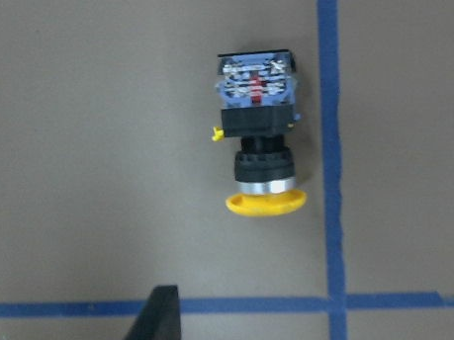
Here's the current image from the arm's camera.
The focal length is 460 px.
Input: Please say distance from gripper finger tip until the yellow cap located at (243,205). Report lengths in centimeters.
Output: 6.6 centimeters
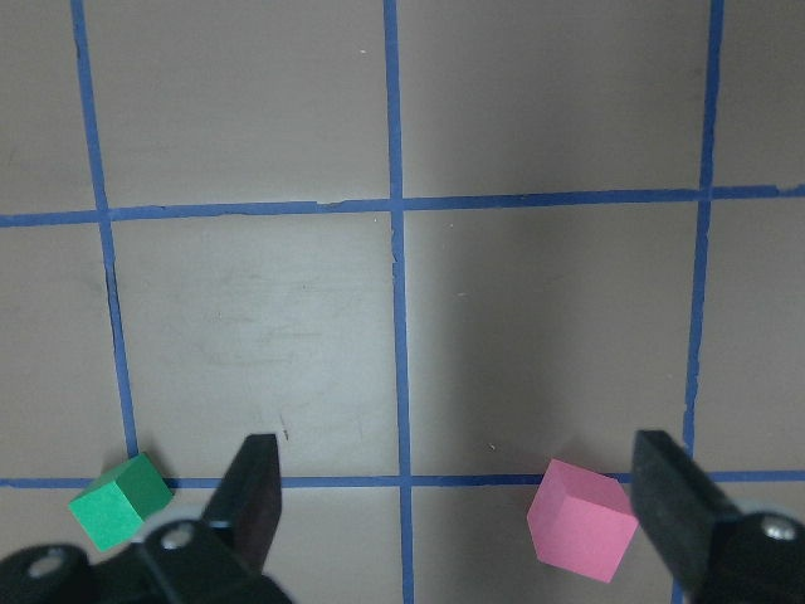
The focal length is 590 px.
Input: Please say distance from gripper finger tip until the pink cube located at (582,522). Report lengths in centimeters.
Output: 33.4 centimeters
